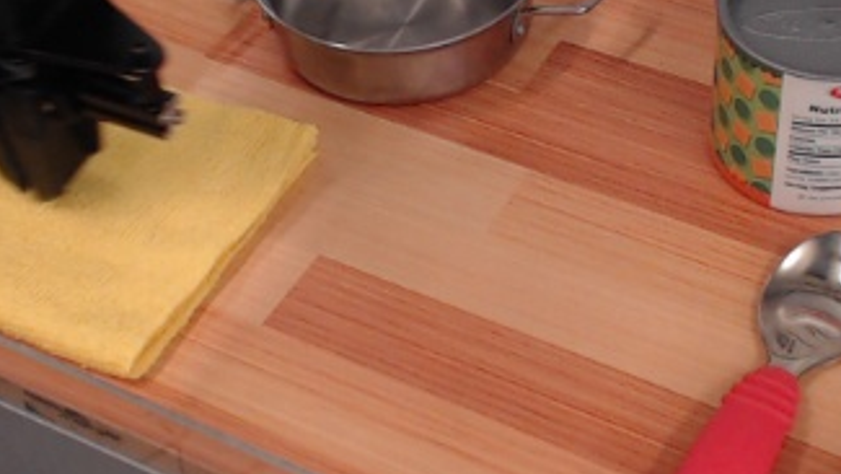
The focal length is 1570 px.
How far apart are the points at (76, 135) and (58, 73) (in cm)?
3.8
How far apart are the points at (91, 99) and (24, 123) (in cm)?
2.3
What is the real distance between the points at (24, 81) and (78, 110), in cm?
2.0
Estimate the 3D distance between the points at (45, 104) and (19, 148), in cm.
4.3
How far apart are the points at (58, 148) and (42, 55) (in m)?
0.03
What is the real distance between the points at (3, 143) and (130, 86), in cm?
5.5
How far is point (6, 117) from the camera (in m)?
0.47
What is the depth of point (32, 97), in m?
0.44
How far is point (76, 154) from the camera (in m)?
0.48
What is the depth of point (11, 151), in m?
0.47
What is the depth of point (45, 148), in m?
0.46
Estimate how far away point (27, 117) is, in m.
0.45
